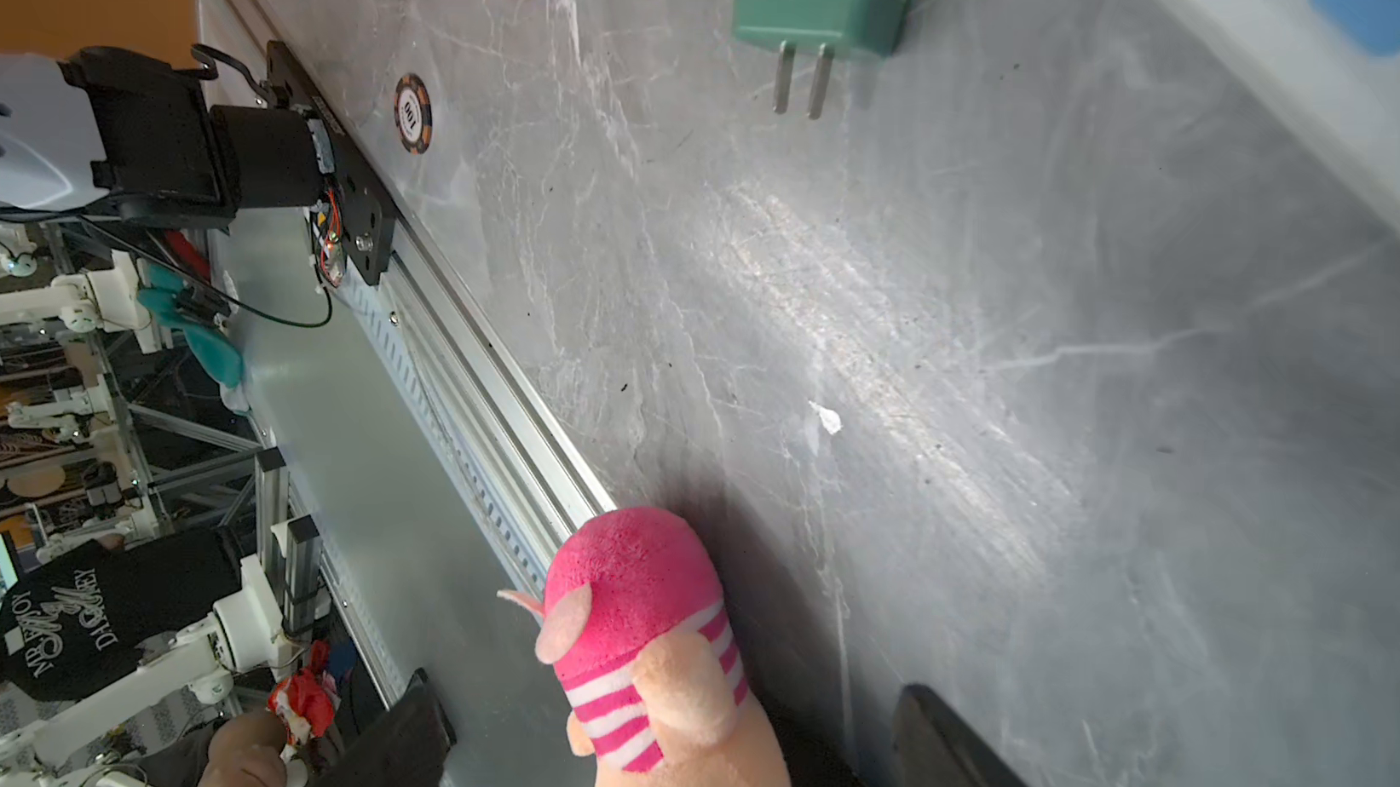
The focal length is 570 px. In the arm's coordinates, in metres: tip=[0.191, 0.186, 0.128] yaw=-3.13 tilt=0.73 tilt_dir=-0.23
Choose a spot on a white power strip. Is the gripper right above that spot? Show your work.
White power strip: at (1336, 75)
Going straight down, the gripper lands at: (922, 473)
Error right in the picture ≈ 0.063 m
Error up in the picture ≈ 0.095 m
Picture right, in the arm's axes = (cos(yaw), sin(yaw)) = (cos(-3.13), sin(-3.13)) = (-1.000, -0.012)
Picture up, in the arm's axes = (-sin(yaw), cos(yaw)) = (0.012, -1.000)
Move = error right · picture right + error up · picture up = 0.063 · (-1.000, -0.012) + 0.095 · (0.012, -1.000) = (-0.062, -0.096) m
New position = tip + move = (0.191, 0.186) + (-0.062, -0.096) = (0.129, 0.090) m
Distance to move = √((-0.062)² + (-0.096)²) = 0.114 m
Lined up (within 0.02 m)? 0.114 ≥ 0.02, so no
